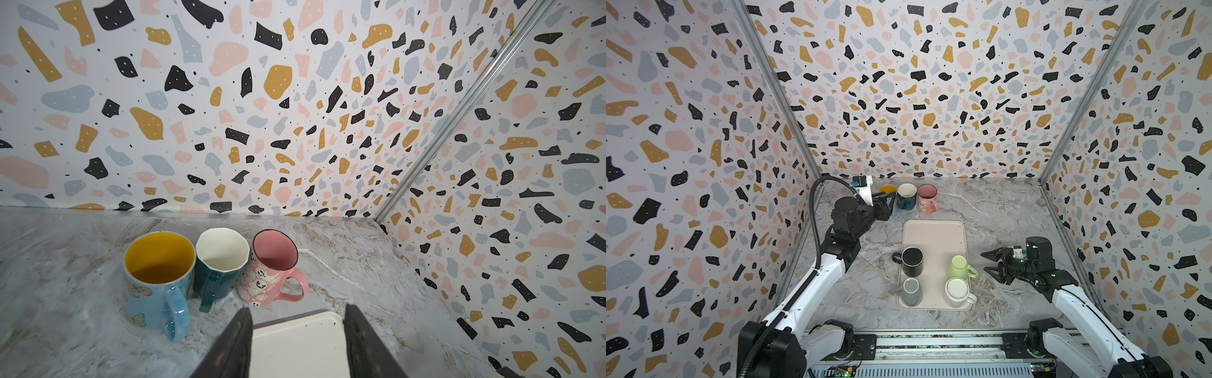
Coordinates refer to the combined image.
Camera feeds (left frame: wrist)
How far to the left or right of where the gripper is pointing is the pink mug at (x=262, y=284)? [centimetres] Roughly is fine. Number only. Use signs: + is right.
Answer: -6
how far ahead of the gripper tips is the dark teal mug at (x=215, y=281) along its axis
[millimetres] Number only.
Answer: 176
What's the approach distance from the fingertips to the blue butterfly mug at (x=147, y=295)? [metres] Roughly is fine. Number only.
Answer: 0.13
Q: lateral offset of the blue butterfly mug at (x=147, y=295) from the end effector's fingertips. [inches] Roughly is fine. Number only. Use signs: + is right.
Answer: -7
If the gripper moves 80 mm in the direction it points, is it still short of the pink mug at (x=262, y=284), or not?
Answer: yes
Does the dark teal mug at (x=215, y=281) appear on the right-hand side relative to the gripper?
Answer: no
